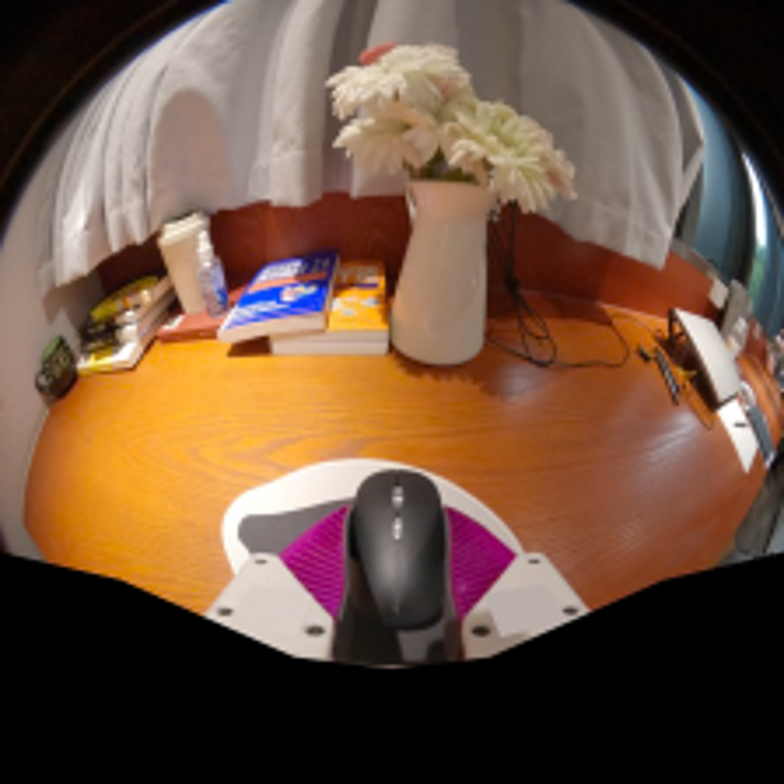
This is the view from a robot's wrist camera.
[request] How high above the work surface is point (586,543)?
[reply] 0mm.
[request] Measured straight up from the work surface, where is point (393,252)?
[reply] 56mm.
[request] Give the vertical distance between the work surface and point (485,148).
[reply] 255mm.
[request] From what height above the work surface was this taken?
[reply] 246mm.
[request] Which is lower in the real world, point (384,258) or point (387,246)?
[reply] Point (384,258).
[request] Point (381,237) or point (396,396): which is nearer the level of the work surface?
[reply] Point (396,396).
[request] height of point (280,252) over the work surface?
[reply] 65mm.
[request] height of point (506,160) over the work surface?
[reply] 249mm.
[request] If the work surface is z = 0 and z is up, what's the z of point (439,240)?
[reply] 149mm.
